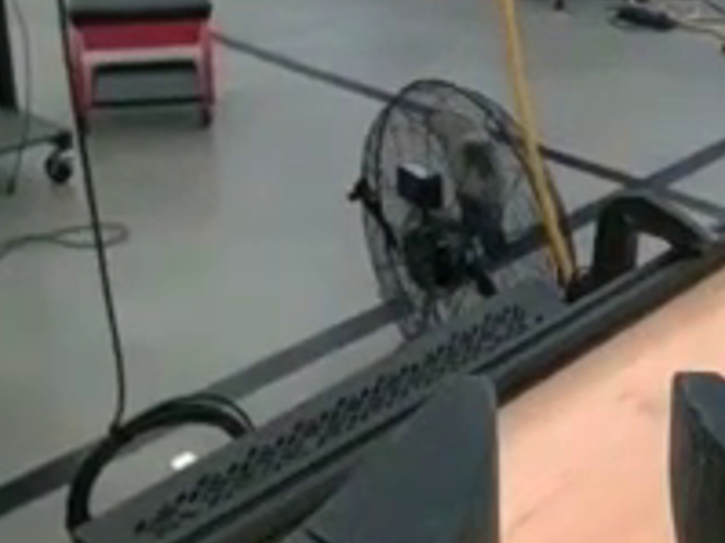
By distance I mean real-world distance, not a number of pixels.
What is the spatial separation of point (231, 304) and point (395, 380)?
5.887 feet

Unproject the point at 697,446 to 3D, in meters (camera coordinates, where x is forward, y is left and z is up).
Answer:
(0.094, -0.027, -0.014)

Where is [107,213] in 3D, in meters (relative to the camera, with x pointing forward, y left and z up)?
(2.827, 0.590, 0.141)

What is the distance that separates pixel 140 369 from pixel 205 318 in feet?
0.674

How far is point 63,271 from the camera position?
2.582m

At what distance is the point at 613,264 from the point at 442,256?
114.0 centimetres

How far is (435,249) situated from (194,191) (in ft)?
3.838

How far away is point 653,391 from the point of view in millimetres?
616

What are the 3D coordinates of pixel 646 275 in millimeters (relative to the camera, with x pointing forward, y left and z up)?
(700, -172, -2)

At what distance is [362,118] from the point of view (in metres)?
3.357

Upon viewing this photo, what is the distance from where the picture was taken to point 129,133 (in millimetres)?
3278

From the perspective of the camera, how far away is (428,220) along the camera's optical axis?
1.904 metres

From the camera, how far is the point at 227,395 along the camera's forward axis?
2.148m

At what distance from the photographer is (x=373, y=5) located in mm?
4391

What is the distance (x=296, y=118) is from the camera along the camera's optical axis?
11.028ft

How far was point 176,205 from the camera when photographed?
9.399 ft
